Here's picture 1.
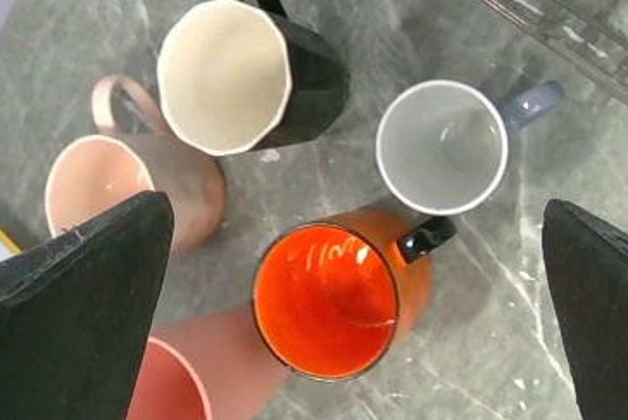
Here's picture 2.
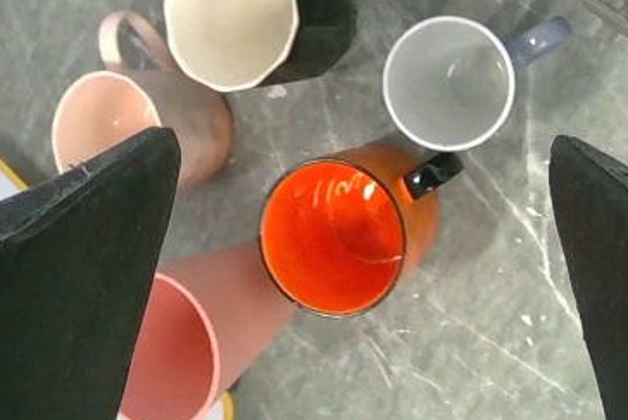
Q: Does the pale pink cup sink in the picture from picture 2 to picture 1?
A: yes
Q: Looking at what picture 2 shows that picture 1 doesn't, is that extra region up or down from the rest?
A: down
